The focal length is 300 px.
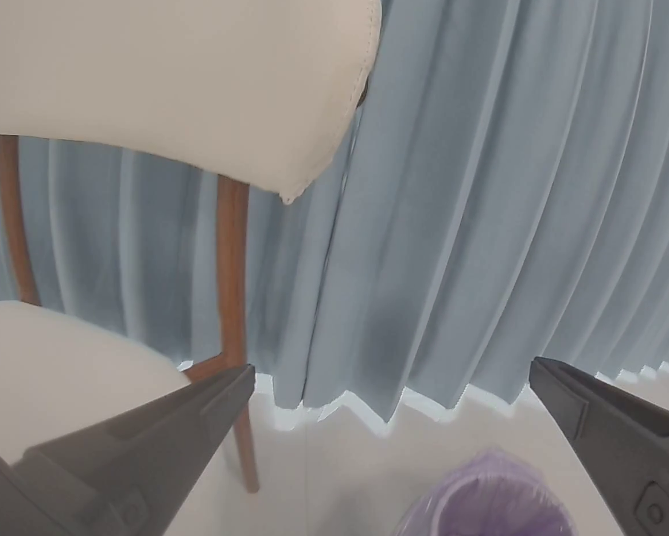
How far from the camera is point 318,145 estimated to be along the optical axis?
0.131 metres

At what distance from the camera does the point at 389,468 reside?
612 mm

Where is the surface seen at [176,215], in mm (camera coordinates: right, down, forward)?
(-279, -84, 495)

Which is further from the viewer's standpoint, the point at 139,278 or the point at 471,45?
the point at 139,278

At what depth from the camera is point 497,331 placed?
72.8cm

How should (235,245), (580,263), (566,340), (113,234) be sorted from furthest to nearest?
(566,340), (580,263), (113,234), (235,245)

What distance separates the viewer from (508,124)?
0.474m

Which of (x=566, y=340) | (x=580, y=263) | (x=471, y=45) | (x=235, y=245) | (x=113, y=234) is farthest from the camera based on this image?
(x=566, y=340)

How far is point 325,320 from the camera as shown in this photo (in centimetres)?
58.6

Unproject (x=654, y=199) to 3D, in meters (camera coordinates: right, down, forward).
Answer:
(0.894, -0.157, 0.523)

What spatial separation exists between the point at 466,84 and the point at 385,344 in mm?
545

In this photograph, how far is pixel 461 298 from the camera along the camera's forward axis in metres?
0.641

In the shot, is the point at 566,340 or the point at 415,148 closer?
the point at 415,148

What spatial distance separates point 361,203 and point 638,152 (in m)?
0.712

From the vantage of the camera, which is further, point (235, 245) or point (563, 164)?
point (563, 164)

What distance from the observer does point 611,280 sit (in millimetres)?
588

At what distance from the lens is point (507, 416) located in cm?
75.7

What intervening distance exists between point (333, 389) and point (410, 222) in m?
0.439

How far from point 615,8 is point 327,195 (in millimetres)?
781

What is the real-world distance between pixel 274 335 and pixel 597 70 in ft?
3.098

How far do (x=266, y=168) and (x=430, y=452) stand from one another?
75.6cm

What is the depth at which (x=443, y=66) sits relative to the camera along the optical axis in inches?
16.71

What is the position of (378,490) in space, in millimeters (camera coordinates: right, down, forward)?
(74, 475, 562)
